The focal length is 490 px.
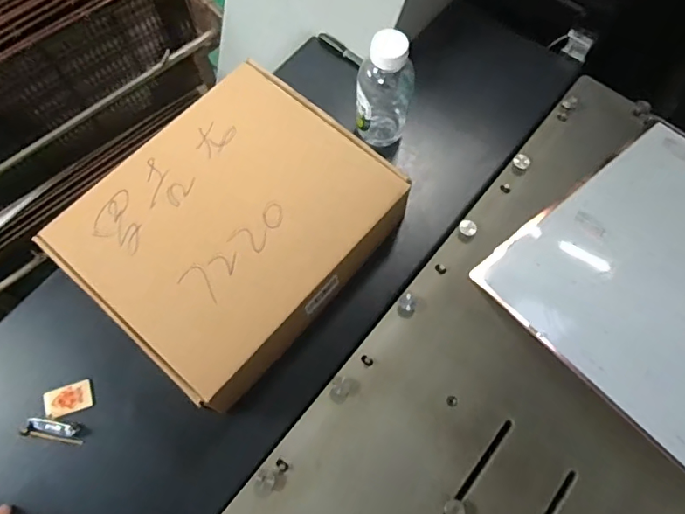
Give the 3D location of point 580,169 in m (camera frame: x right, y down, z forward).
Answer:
(0.306, -0.113, 0.634)

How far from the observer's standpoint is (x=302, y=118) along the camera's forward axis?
0.583m

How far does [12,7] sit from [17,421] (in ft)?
2.168

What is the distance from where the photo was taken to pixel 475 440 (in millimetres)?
520

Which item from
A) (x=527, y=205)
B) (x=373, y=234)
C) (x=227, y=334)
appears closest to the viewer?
(x=227, y=334)

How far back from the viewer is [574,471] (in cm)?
51.0

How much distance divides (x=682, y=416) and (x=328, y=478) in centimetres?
37.1

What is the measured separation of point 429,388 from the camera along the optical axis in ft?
1.752

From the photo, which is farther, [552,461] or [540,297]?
[540,297]

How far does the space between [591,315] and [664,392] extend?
104 mm

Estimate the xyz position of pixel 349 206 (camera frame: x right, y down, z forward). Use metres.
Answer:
(0.008, -0.055, 0.539)

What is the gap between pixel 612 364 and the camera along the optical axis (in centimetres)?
52.9

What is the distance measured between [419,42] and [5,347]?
675 millimetres

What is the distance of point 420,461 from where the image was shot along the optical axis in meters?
0.512

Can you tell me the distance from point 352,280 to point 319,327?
2.74 inches

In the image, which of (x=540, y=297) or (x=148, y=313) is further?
(x=540, y=297)

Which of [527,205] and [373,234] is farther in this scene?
[527,205]

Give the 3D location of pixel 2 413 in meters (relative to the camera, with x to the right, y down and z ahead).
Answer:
(-0.371, 0.170, 0.538)

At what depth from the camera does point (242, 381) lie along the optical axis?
0.512 m

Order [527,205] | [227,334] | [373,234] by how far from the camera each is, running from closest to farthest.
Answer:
[227,334], [373,234], [527,205]

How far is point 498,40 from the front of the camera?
0.753 metres

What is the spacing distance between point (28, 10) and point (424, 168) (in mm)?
688

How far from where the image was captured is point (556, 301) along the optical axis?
1.832 feet
